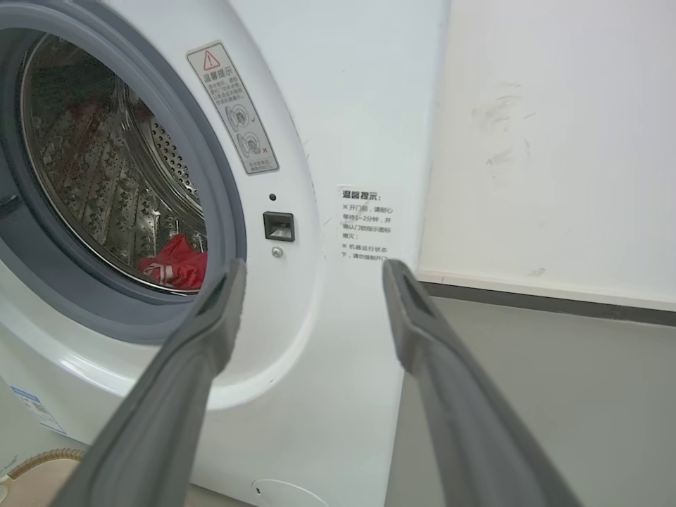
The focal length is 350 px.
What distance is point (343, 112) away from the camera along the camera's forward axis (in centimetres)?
18.1

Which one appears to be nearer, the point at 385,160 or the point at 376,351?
the point at 385,160

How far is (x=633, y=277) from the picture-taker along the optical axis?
0.798 metres

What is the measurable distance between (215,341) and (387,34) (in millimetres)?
154

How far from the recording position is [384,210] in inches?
8.04

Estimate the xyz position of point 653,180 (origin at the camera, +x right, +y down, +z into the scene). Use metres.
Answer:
(0.613, -0.142, 0.698)

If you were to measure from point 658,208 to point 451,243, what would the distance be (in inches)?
15.78

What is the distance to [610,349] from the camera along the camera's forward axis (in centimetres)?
77.7

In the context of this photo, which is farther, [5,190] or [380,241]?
[5,190]

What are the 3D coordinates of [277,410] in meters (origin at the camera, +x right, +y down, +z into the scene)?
(-0.060, 0.155, 0.337)

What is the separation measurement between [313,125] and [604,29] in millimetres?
700

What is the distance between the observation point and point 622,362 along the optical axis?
0.748m

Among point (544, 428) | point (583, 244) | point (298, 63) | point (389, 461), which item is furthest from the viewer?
point (583, 244)

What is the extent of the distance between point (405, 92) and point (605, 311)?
0.926m

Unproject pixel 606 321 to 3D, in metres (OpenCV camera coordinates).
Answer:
(0.632, 0.160, 0.852)

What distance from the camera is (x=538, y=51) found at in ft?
2.092

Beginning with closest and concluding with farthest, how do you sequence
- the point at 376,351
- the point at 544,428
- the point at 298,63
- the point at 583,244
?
the point at 298,63 < the point at 376,351 < the point at 544,428 < the point at 583,244

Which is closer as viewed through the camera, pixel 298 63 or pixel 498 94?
pixel 298 63

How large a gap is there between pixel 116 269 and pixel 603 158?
0.885 meters

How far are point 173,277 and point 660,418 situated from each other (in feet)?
2.842

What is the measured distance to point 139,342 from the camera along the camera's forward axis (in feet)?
1.214

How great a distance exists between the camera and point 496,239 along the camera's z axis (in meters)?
0.834

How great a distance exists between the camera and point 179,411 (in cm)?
6.4
